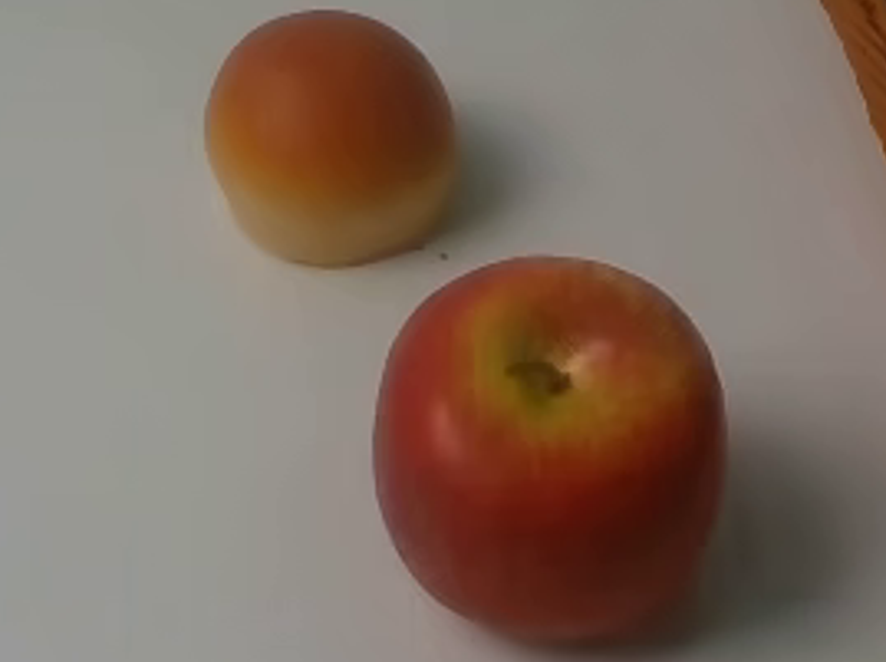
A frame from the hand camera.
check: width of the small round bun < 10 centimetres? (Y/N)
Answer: Y
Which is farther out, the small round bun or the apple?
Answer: The farther one is the small round bun.
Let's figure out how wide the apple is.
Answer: I'd put it at 7.7 centimetres.
